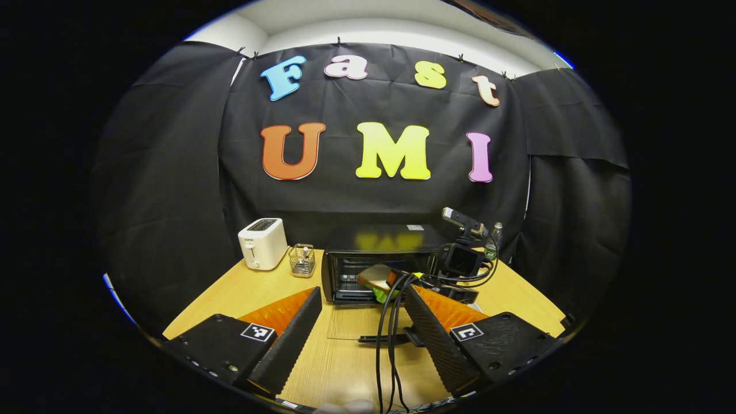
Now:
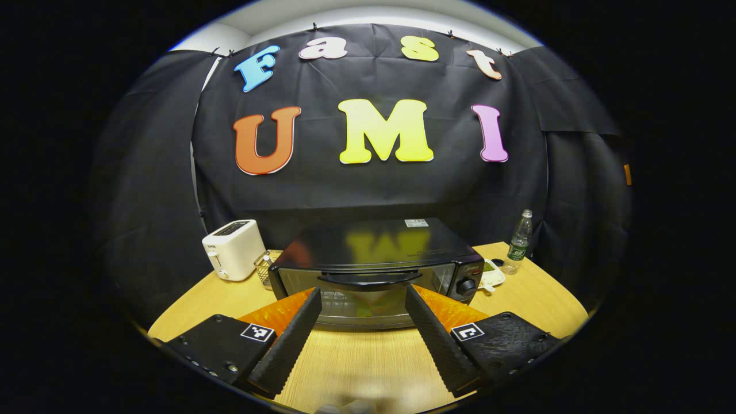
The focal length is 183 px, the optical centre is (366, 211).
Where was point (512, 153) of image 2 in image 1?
[496, 174]
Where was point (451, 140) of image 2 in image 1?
[446, 162]
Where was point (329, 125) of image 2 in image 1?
[348, 143]
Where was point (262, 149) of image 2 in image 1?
[288, 158]
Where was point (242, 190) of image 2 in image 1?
[266, 192]
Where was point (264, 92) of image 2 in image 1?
[290, 104]
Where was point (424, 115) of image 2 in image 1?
[426, 140]
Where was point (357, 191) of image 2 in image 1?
[368, 200]
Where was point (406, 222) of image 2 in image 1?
[407, 226]
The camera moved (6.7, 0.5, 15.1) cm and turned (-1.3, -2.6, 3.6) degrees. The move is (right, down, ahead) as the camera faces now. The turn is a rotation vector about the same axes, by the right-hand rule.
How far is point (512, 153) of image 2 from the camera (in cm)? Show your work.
In image 1: (496, 174)
Lens distortion: too large to triangulate
Estimated depth ≈ 56.1 cm
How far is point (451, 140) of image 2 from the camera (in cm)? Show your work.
In image 1: (446, 162)
Lens distortion: too large to triangulate
Estimated depth ≈ 57.0 cm
